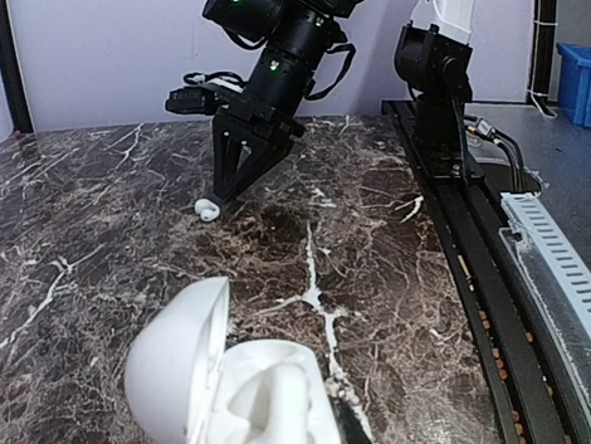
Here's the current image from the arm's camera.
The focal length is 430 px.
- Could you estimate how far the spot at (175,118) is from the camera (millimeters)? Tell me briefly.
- The spot at (175,118) is at a depth of 757mm.
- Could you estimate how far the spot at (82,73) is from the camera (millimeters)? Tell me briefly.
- The spot at (82,73) is at a depth of 721mm.
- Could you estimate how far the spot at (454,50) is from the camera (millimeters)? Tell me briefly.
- The spot at (454,50) is at a depth of 434mm.
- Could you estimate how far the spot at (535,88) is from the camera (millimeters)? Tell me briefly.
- The spot at (535,88) is at a depth of 676mm.
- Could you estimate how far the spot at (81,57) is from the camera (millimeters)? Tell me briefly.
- The spot at (81,57) is at a depth of 704mm.
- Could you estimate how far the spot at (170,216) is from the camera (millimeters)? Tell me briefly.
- The spot at (170,216) is at a depth of 424mm.
